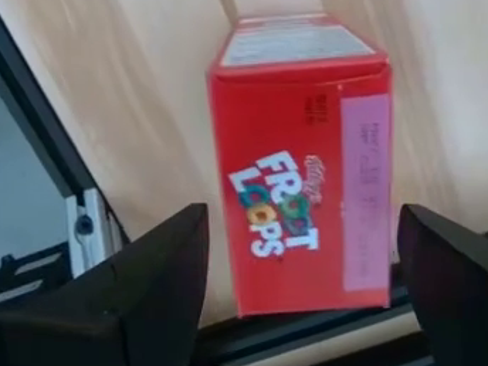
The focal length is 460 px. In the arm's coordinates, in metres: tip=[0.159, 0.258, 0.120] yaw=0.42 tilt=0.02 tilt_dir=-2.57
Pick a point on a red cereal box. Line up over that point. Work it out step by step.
Red cereal box: pixel (300, 165)
Going straight down, the gripper lands at: (304, 210)
Offset right in the picture ~ -0.002 m
Offset up in the picture ~ 0.013 m
Picture right, in the arm's axes = (cos(yaw), sin(yaw)) = (cos(0.42), sin(0.42)) = (0.913, 0.408)
Picture up, in the arm's axes = (-sin(yaw), cos(yaw)) = (-0.408, 0.913)
Move = offset right * picture right + offset up * picture up = -0.002 * (0.913, 0.408) + 0.013 * (-0.408, 0.913) = (-0.007, 0.011) m
Goal = tip + move = (0.159, 0.258) + (-0.007, 0.011) = (0.152, 0.269) m
Distance to move = sqrt((-0.007)**2 + 0.011**2) = 0.013 m
Lined up already (within 0.02 m)? 0.013 < 0.02, so yes
